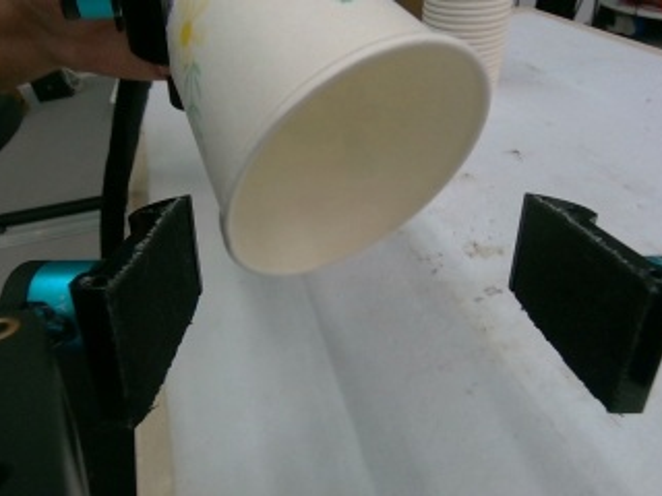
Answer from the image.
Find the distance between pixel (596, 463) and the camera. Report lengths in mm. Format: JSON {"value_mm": 163}
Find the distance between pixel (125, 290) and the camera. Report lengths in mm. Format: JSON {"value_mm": 74}
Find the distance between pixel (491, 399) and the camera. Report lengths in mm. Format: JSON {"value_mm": 184}
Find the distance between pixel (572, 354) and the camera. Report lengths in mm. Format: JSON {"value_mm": 91}
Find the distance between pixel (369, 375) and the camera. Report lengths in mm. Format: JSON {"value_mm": 196}
